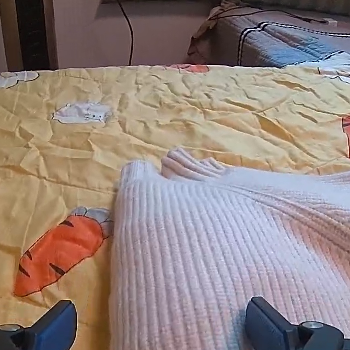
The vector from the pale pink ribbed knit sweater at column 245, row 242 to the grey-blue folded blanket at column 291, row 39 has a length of 33.4in.
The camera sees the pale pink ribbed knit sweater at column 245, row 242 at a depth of 7.5in.
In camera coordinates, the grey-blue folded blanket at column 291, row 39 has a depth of 35.7in.
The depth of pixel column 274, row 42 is 36.4in.
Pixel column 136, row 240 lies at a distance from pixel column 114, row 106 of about 11.9in.
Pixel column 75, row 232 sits 11.1in from the camera.
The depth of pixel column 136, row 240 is 8.0in.
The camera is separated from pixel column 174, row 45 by 53.2in.
